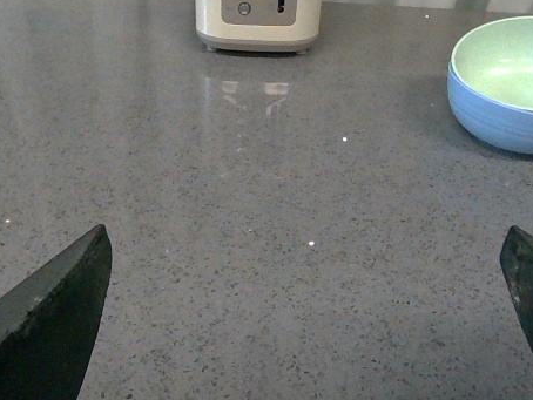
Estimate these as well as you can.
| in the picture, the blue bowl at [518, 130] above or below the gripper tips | above |
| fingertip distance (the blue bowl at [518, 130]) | 33 cm |
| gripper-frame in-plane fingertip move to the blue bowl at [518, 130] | 20 cm to the right; 11 cm down |
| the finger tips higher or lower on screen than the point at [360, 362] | higher |
